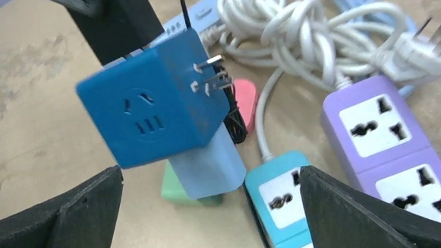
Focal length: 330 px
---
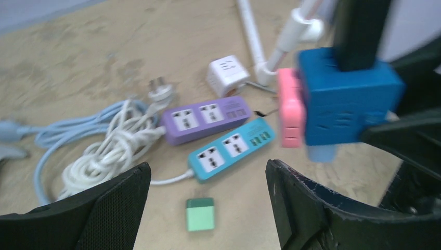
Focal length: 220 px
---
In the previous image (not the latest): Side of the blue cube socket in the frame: left.
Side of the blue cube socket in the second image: right.
